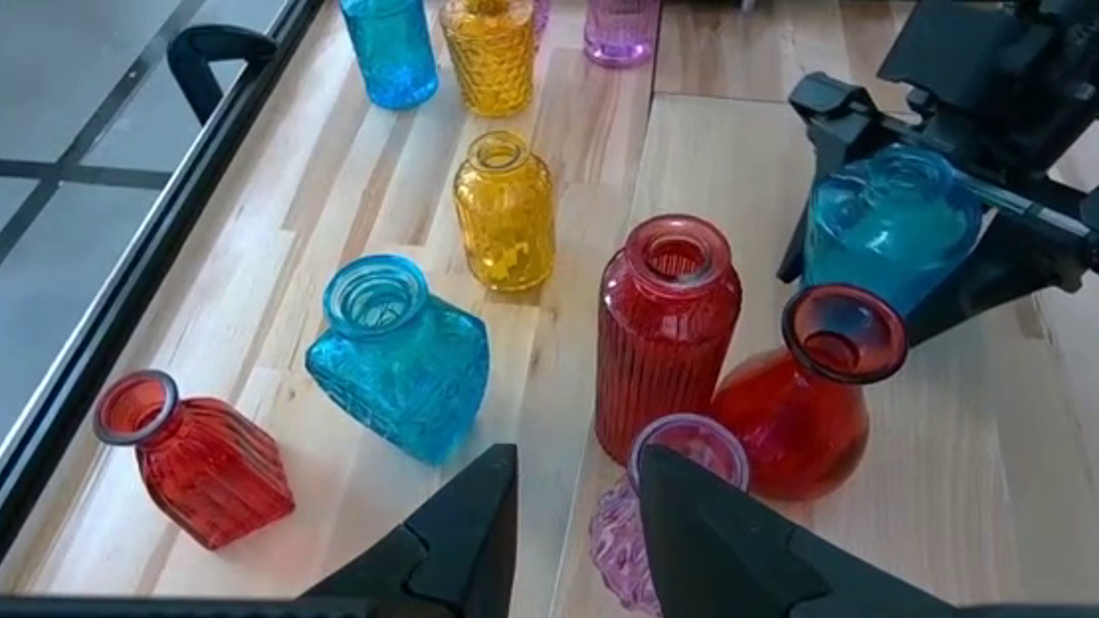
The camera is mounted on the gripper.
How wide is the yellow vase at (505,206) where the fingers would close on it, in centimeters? 5.8 cm
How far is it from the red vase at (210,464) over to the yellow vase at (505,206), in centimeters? 20.8 cm
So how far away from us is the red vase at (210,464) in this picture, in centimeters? 30.7 cm
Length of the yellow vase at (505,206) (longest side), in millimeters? 102 mm
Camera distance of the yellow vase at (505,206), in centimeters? 37.2 cm
